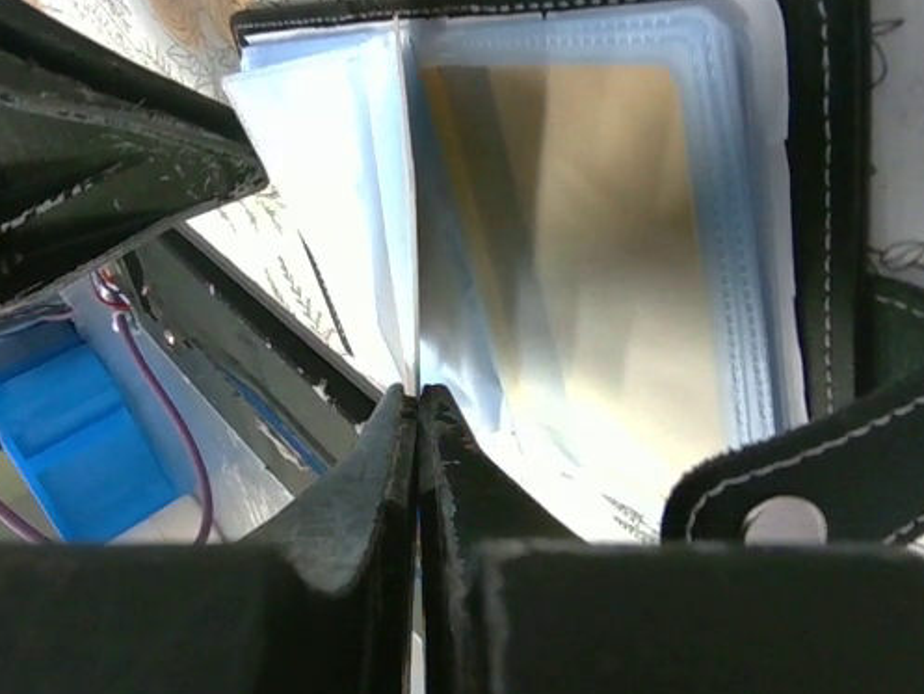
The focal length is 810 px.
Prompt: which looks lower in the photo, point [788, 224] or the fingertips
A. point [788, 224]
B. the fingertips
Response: B. the fingertips

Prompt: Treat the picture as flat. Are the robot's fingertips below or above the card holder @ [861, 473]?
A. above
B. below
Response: A. above

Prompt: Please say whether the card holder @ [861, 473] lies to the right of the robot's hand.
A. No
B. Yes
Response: B. Yes

